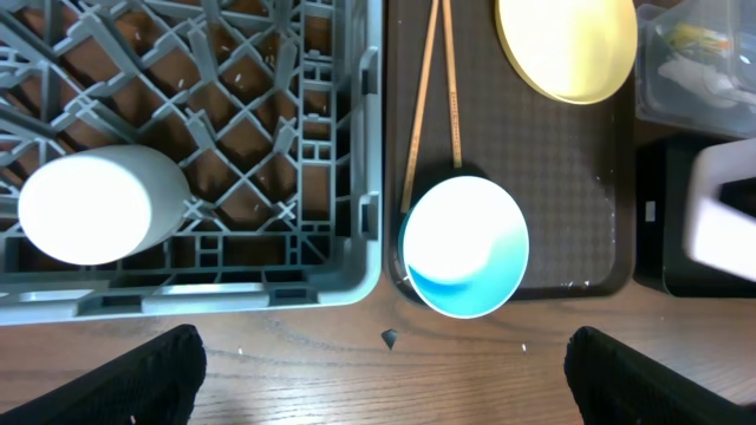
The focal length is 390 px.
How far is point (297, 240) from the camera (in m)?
0.311
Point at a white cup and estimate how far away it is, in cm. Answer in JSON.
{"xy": [103, 196], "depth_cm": 19.3}
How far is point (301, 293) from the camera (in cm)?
24.5
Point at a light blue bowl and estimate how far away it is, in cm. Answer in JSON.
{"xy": [463, 237], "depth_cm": 36.5}
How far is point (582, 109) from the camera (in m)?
0.426
